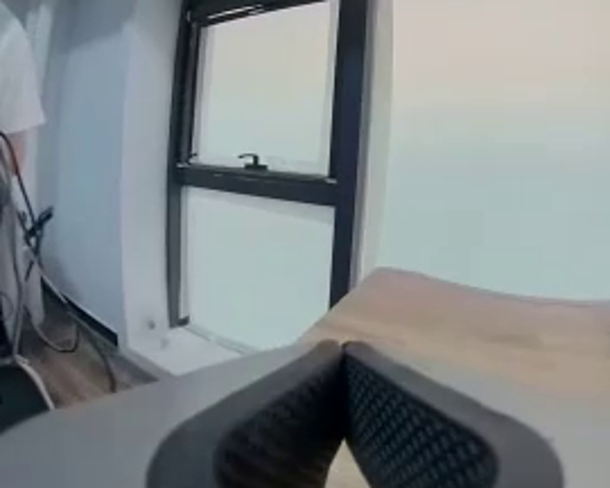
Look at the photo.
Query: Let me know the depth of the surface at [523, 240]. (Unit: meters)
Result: About 0.994 m
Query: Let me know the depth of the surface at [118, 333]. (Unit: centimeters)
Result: About 163.9 cm
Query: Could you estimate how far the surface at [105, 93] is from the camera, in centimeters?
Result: About 136.6 cm
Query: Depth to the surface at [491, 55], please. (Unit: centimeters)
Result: About 89.9 cm
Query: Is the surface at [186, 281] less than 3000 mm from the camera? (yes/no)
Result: Yes
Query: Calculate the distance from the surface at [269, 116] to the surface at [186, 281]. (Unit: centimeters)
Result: About 97.1 cm
